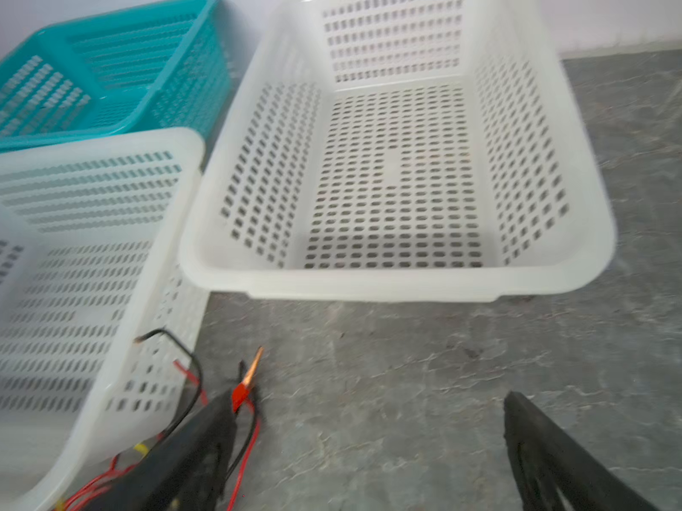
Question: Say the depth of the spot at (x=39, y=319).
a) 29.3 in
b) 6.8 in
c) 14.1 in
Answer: c

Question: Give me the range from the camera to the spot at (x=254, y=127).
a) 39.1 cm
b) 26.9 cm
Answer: b

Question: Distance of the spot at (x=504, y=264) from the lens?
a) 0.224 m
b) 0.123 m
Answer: a

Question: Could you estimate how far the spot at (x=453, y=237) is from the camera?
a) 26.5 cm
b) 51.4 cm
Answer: a

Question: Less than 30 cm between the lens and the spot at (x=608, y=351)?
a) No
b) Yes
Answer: b

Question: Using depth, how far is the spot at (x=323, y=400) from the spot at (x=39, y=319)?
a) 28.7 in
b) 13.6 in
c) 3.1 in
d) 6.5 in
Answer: b

